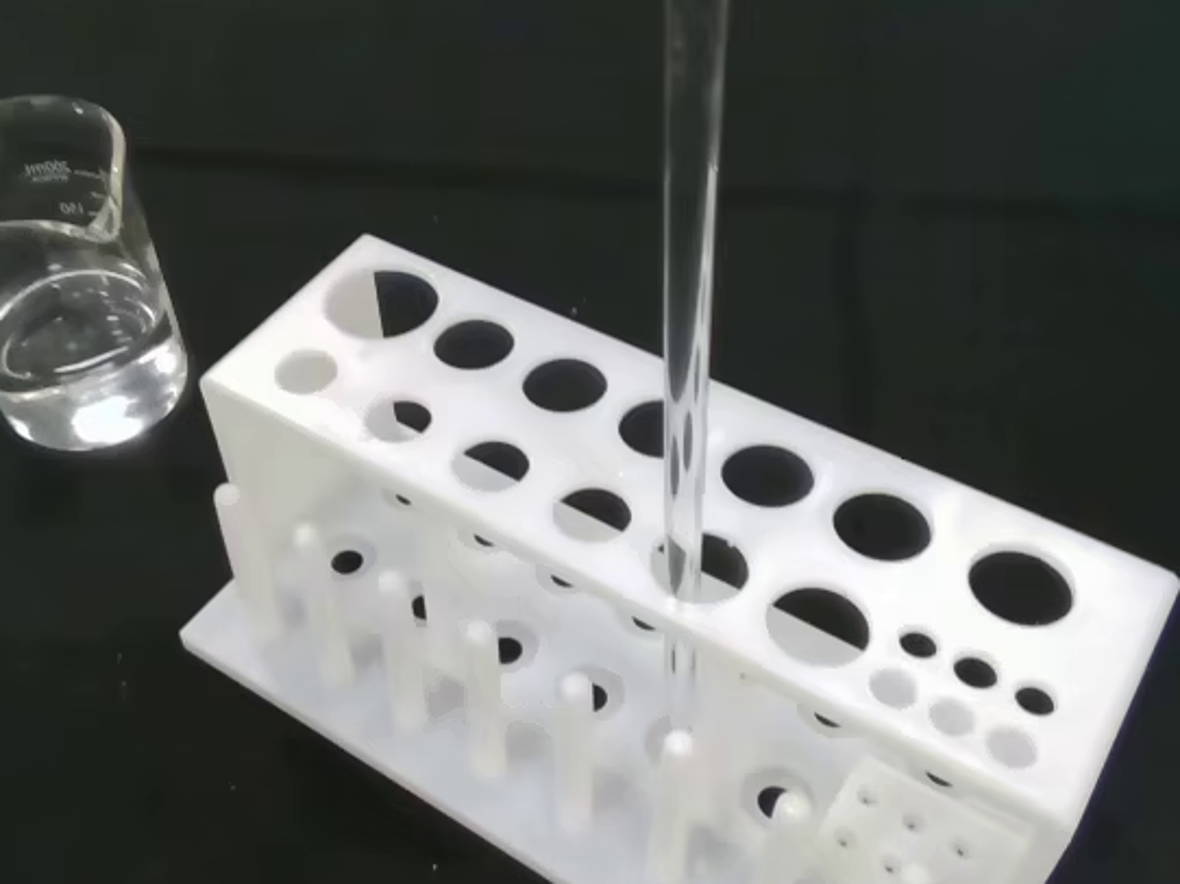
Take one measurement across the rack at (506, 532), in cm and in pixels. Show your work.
Physical size ≈ 22.7 cm
Opposite edges: (227, 472), (1076, 828)
Apparent size = sqrt((1076 - 227)^2 + (828 - 472)^2) = 921 px
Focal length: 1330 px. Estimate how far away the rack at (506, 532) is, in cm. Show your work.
Depth = focal length * physical size / apparent size = 1330 * 22.7 / 921 = 32.8 cm
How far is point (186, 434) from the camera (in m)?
0.454
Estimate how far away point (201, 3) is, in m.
0.649
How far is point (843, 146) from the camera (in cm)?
54.7
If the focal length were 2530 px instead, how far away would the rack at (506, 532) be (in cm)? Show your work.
Depth = focal length * physical size / apparent size = 2530 * 22.7 / 921 = 62.4 cm
